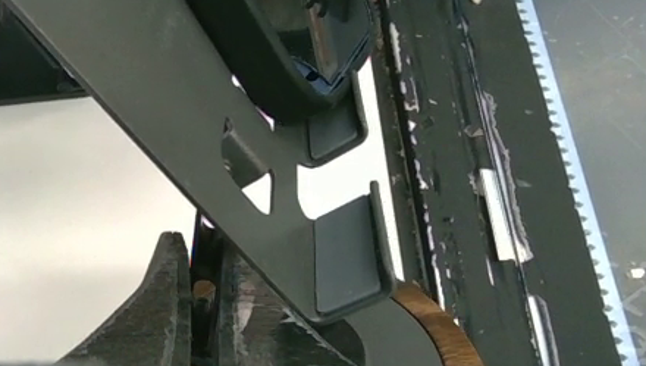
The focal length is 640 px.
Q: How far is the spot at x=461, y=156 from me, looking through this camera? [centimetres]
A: 49.7
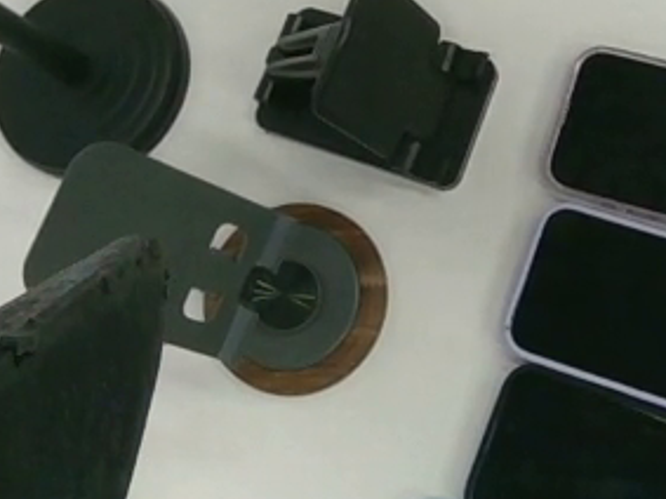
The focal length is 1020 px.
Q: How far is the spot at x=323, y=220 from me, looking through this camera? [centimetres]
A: 51.5
